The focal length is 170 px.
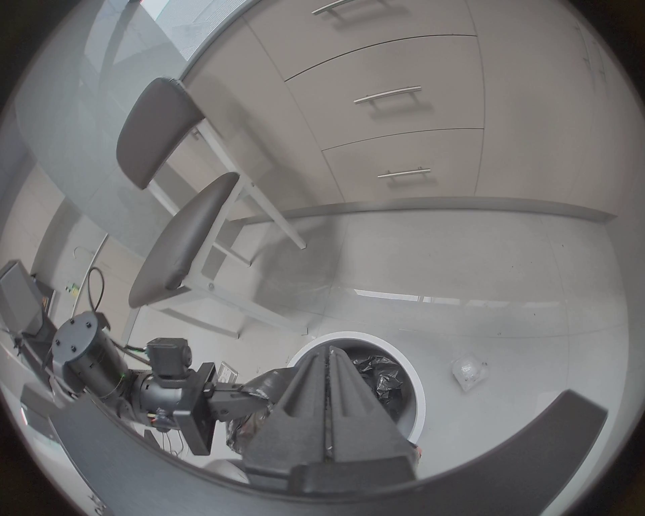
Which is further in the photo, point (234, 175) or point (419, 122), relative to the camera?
point (234, 175)

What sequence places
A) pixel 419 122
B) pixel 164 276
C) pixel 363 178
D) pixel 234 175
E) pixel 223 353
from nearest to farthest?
1. pixel 164 276
2. pixel 419 122
3. pixel 234 175
4. pixel 363 178
5. pixel 223 353

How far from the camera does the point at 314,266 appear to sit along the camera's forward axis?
69.8 centimetres

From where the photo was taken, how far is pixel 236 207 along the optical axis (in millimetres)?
881

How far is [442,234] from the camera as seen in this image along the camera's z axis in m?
0.531

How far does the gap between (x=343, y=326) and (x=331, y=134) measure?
56.7 centimetres

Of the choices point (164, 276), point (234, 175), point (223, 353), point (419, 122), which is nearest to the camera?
point (164, 276)

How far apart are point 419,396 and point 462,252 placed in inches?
18.82

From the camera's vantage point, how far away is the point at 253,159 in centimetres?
56.6

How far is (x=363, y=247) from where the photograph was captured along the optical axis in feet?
2.122

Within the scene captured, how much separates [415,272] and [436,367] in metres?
0.283

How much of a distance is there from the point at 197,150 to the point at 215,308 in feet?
2.528

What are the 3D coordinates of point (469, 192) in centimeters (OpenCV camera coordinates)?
(45.0, -20.3, 42.0)

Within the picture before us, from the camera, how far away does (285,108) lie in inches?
14.87

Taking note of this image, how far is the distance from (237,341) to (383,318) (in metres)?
0.597

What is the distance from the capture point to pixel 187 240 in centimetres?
26.5

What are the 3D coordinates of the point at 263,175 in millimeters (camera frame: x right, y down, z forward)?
(-236, -326, 630)

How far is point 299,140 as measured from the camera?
18.23 inches

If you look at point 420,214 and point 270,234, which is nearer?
point 420,214

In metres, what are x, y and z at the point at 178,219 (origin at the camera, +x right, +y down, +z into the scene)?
(-0.420, -0.113, 0.407)

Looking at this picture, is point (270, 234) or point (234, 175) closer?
point (234, 175)

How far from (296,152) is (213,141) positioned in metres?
0.255

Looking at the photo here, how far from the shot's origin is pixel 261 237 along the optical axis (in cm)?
96.8
